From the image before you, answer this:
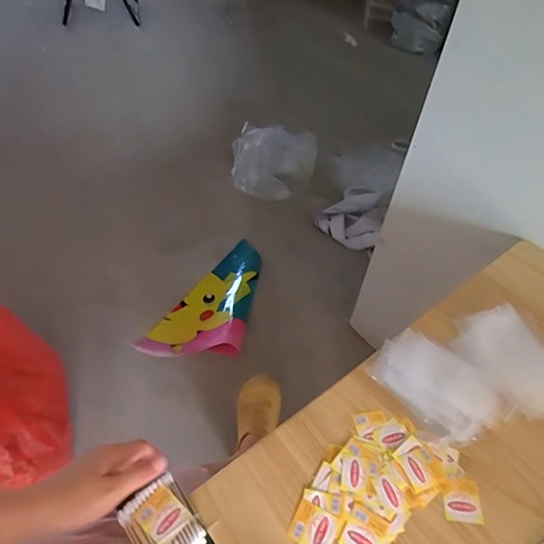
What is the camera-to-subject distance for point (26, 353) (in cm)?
90.1

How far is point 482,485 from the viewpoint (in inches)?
19.25

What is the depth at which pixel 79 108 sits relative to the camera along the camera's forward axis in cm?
139.6

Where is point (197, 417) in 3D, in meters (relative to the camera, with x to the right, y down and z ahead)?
(-0.182, 0.356, 1.099)

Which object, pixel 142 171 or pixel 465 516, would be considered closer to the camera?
pixel 465 516

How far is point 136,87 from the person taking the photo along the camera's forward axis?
4.695ft

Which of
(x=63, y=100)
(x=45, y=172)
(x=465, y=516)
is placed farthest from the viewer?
(x=45, y=172)

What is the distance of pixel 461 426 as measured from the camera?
0.524m

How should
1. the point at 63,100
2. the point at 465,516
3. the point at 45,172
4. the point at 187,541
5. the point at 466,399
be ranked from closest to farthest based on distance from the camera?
the point at 187,541
the point at 465,516
the point at 466,399
the point at 63,100
the point at 45,172

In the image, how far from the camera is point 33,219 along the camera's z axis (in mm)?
1635

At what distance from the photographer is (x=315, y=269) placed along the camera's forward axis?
1.379m

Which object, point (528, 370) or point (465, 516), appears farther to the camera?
point (528, 370)

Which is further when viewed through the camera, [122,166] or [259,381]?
[122,166]

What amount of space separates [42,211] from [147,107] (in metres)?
0.548

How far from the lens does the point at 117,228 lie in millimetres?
1605

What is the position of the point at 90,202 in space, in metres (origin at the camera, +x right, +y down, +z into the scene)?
(-0.639, -0.245, 1.587)

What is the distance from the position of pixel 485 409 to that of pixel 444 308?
0.510 ft

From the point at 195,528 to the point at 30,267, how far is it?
1536mm

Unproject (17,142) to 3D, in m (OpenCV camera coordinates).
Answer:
(-0.861, -0.436, 1.521)

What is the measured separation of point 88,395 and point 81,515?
2.504ft

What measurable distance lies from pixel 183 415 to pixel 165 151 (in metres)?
0.923

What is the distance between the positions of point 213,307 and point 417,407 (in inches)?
31.92

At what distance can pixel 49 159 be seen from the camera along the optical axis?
1.505 metres
